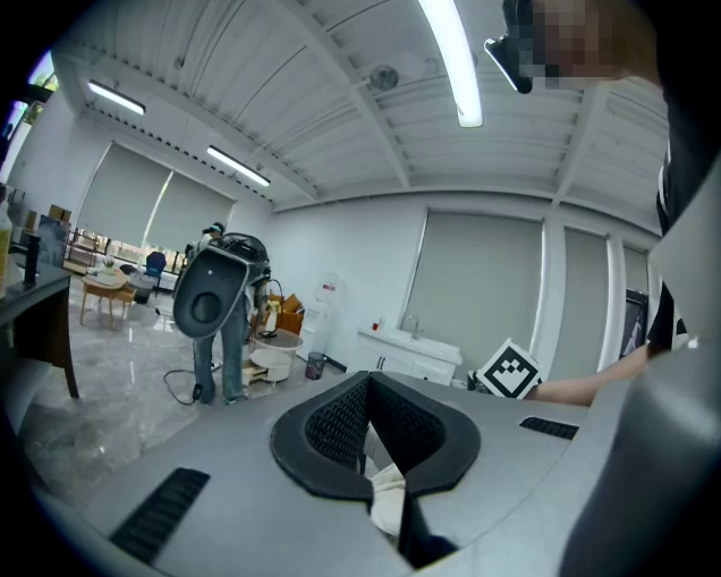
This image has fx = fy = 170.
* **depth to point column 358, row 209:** 2.73 metres
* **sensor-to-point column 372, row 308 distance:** 2.24 metres
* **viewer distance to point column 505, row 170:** 1.40 metres
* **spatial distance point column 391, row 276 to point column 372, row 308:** 0.50 metres
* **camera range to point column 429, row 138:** 1.44 metres
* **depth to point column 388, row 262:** 2.27 metres
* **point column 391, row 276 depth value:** 2.21 metres
